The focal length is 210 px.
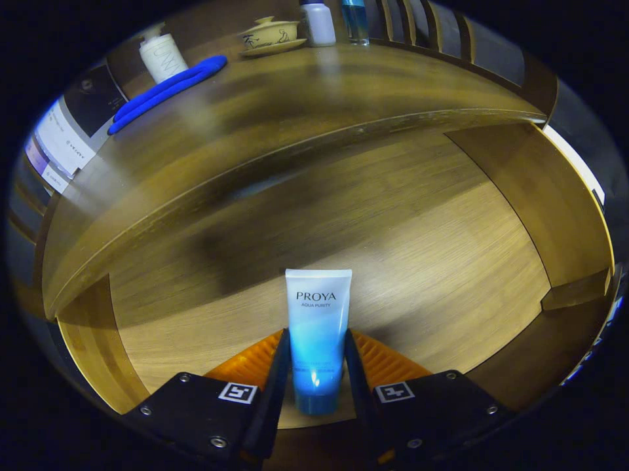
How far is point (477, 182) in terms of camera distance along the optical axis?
16.2 cm

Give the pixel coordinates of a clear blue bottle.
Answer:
[355, 21]

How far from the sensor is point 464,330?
11.6 cm

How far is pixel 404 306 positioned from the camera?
0.132m

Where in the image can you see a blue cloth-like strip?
(170, 91)

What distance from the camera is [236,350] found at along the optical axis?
133mm

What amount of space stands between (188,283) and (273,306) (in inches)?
3.17

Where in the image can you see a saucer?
(273,49)

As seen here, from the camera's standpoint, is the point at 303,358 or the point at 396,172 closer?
the point at 303,358

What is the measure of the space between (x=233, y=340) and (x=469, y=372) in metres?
0.190

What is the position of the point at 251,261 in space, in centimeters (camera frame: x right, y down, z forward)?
(-4.8, 2.2, 15.8)

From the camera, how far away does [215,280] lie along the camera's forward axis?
0.156 metres

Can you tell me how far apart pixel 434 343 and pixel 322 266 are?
107 mm

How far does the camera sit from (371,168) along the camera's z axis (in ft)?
0.576

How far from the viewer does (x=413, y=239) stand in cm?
15.0

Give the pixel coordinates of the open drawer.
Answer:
(435, 261)

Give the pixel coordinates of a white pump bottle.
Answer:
(162, 55)

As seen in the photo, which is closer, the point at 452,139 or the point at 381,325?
the point at 381,325

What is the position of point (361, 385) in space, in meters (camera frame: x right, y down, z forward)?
(0.021, 0.076, 0.071)

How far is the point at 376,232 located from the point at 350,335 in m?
0.086

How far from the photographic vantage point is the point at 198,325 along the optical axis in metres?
0.143
